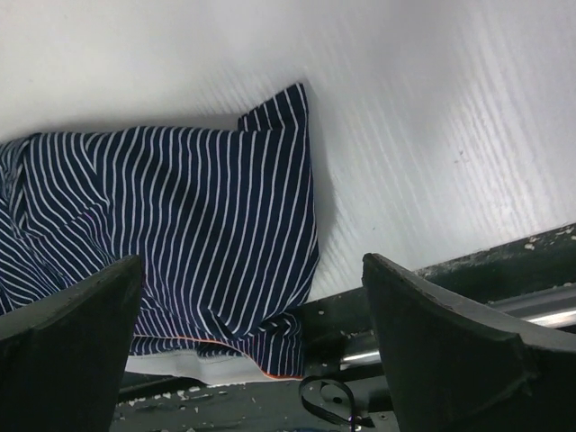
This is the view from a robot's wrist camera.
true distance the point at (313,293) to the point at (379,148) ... 10.1 centimeters.
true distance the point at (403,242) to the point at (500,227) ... 4.6 centimeters.
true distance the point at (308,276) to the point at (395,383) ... 10.1 centimeters.
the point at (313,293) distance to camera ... 24.9 centimeters.
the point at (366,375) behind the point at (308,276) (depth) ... 4.3 centimeters.
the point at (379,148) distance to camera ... 20.0 centimeters.
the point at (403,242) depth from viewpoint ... 21.8 centimeters.
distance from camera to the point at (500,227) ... 20.1 centimeters.
